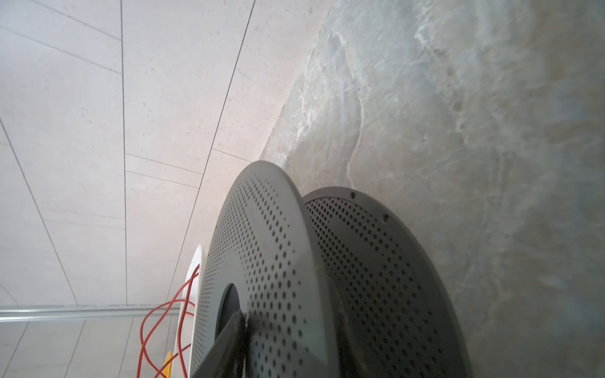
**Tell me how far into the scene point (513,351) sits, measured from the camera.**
2.8 inches.

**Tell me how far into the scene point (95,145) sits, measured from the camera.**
12.8 inches.

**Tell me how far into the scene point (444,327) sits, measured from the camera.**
3.3 inches.

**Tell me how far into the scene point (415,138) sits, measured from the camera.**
4.5 inches.

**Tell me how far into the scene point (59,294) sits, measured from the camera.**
24.4 inches.

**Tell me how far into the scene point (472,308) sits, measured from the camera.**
3.2 inches.

